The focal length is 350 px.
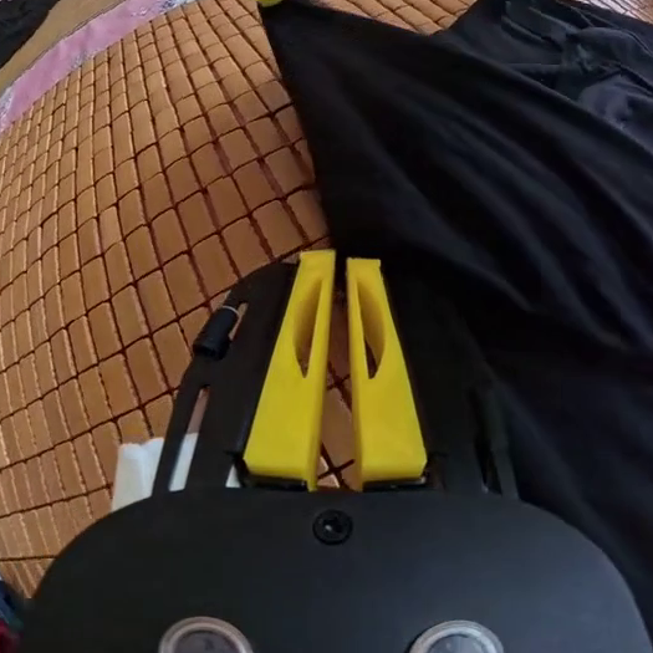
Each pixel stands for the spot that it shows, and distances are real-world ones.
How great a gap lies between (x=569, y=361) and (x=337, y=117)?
0.204 metres

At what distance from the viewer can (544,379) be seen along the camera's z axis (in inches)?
6.56

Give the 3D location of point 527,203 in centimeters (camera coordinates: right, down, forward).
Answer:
(11.5, -6.6, 16.9)

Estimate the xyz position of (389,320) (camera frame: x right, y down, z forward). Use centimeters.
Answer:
(1.7, -0.1, 9.4)

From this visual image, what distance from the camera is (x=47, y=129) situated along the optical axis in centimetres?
30.1

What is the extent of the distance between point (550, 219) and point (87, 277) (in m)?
0.320

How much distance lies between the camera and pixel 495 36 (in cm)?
21.6

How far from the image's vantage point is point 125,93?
28.4cm

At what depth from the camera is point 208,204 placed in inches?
8.93

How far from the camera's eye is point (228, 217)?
221mm

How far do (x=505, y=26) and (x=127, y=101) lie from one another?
39.0 centimetres

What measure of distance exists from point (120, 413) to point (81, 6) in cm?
89.6

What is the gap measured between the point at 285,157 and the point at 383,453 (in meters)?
0.215

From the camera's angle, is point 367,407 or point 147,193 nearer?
point 367,407

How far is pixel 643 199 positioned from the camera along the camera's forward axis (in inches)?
6.26

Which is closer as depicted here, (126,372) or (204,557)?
(204,557)

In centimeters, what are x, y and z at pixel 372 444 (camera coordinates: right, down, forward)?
(0.9, 2.4, 7.0)

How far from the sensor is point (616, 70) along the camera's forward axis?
0.173 meters

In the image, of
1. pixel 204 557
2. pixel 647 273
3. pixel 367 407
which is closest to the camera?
pixel 204 557

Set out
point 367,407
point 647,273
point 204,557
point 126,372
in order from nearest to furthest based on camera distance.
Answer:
1. point 204,557
2. point 367,407
3. point 647,273
4. point 126,372

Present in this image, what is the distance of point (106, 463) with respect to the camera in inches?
7.85

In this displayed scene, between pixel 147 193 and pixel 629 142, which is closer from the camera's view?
pixel 629 142

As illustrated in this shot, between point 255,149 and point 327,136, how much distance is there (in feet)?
0.205
